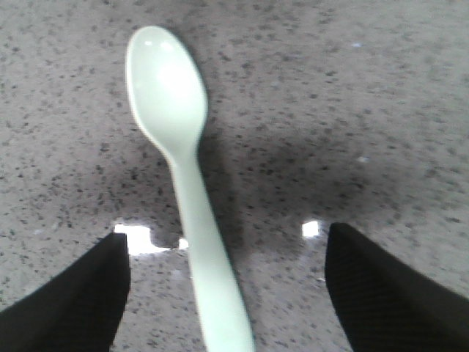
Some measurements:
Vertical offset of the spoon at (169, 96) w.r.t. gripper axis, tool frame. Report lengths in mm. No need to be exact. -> Up by 38 mm.
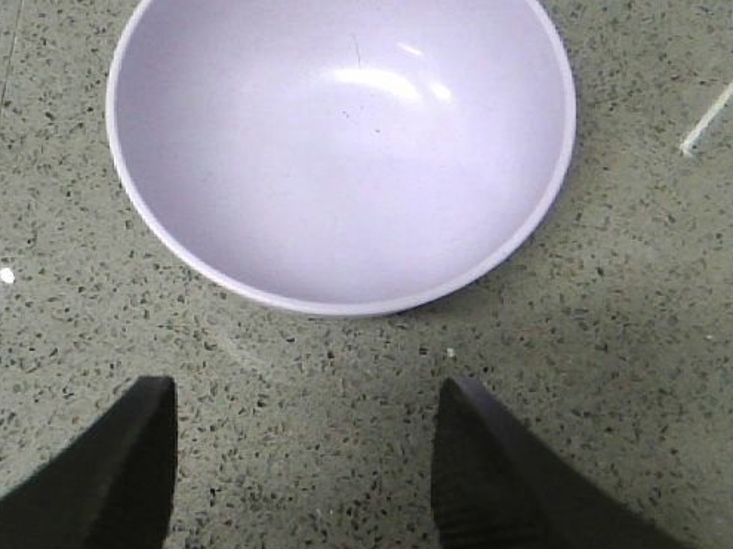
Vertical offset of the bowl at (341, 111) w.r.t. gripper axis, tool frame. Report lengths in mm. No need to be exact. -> Up by 23 mm.
